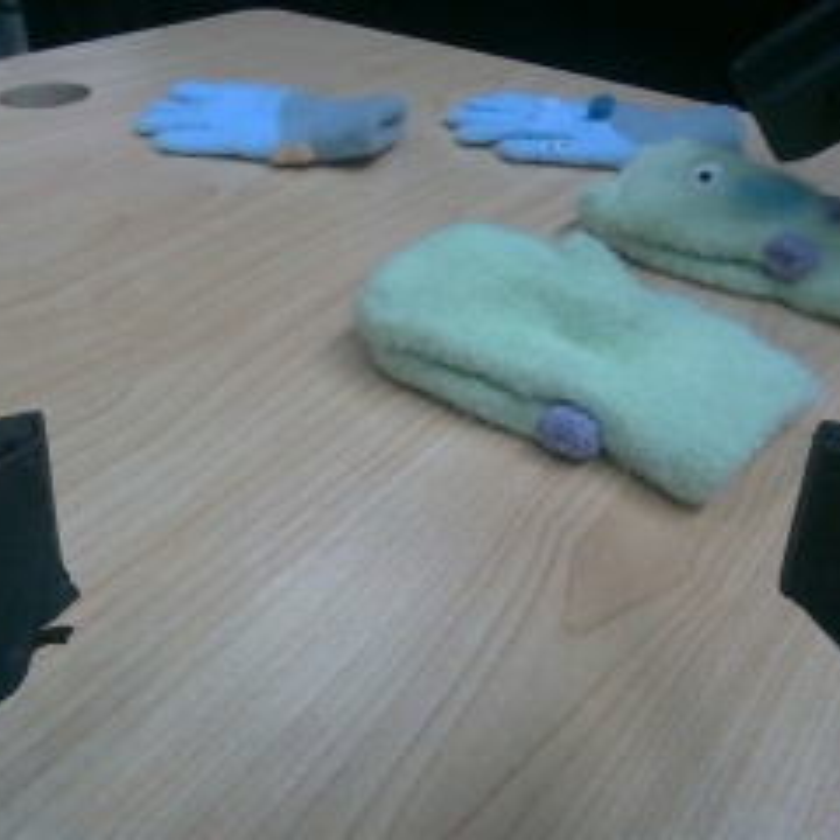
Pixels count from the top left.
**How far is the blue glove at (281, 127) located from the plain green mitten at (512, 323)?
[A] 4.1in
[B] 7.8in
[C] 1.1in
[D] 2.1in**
[B]

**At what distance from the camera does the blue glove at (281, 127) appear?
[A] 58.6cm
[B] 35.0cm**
[B]

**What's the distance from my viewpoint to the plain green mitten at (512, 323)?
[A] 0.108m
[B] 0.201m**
[B]

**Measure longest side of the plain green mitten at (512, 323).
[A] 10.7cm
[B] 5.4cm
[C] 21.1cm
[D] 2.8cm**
[A]

